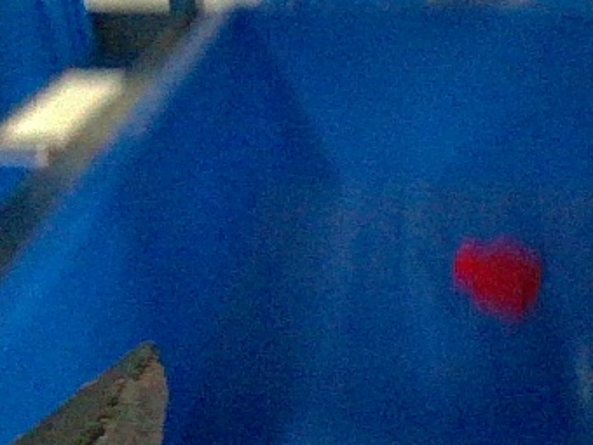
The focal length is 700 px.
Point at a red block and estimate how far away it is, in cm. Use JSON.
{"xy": [497, 273], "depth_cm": 48.4}
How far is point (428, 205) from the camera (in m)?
0.607
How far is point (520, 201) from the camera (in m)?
0.611
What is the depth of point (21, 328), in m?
0.235
